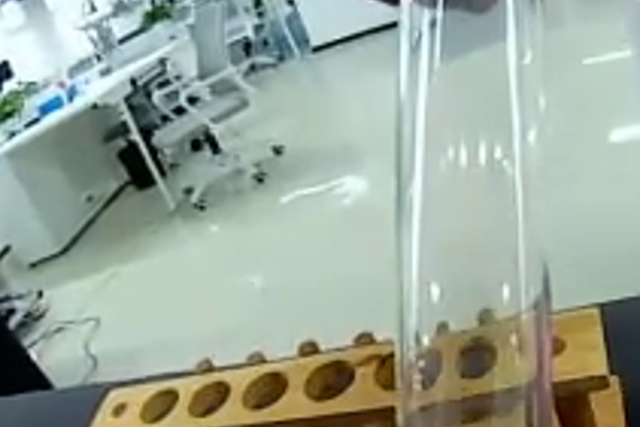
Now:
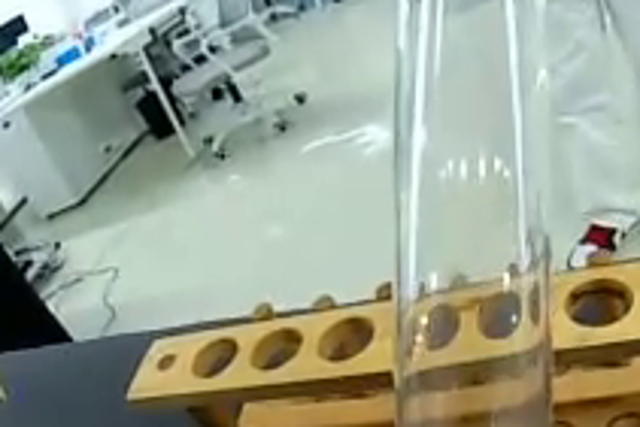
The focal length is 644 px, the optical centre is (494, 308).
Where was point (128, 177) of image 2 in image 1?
[110, 226]
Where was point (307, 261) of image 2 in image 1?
[284, 310]
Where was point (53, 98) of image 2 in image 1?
[35, 146]
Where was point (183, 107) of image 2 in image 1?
[164, 158]
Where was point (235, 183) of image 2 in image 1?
[214, 233]
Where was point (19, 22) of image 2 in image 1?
[4, 68]
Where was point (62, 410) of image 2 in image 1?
out of view
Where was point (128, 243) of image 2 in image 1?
[110, 293]
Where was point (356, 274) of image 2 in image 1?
[331, 324]
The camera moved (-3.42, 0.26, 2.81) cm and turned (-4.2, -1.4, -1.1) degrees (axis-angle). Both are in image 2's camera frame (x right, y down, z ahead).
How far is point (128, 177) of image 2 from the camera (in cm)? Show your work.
Match in image 1: (110, 226)
Lens distortion: too large to triangulate
Depth ≈ 310.9 cm
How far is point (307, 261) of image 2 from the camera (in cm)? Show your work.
Match in image 1: (284, 310)
Lens distortion: too large to triangulate
Depth ≈ 192.8 cm
